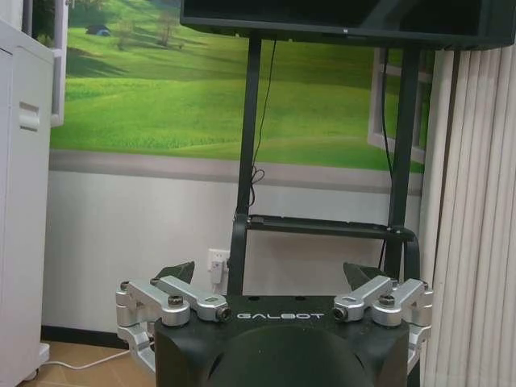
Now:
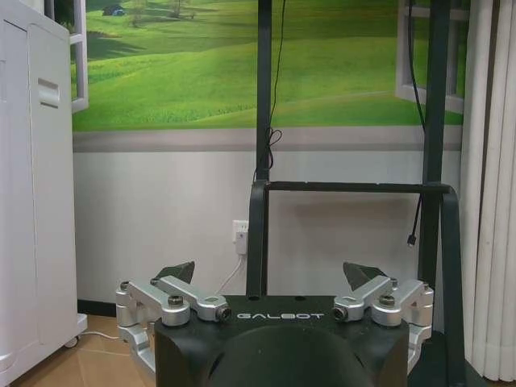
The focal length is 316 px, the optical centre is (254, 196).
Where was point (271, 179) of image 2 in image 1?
[250, 213]
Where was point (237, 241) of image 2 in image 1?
[212, 270]
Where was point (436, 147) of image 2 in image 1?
[402, 191]
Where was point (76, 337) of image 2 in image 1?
[37, 370]
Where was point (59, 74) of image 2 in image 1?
[40, 97]
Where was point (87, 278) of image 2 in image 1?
[48, 302]
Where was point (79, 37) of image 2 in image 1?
[58, 52]
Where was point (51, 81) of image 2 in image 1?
[32, 104]
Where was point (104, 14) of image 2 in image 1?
[87, 32]
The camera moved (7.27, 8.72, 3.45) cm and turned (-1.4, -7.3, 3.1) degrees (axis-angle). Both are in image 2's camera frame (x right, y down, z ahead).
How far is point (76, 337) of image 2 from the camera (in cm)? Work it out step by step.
In image 1: (37, 370)
Lens distortion: small
With the camera's turn undone = (37, 370) rotated by (1.4, 7.3, -3.1) degrees = (102, 358)
Parallax in x = 102 − 76 = 26 px
Pixels from centre = 102 − 254 = -152 px
Depth = (focal length × move right − pixels from centre × move ahead) / parallax = (316 × 7.27 − (-152) × 3.45) / 26 = (2297.32 − (-524.4)) / 26 = 2821.72 / 26 = 108.5 cm
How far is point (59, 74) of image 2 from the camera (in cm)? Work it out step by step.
In image 1: (40, 97)
Lens distortion: small
With the camera's turn undone = (40, 97) rotated by (1.4, 7.3, -3.1) degrees = (88, 106)
Parallax in y = 106 − 74 = 32 px
Pixels from centre = 106 − 196 = -90 px
Depth = (focal length × move down − pixels from centre × move ahead) / parallax = (316 × 8.72 − (-90) × 3.45) / 32 = (2755.52 − (-310.5)) / 32 = 3066.02 / 32 = 95.8 cm
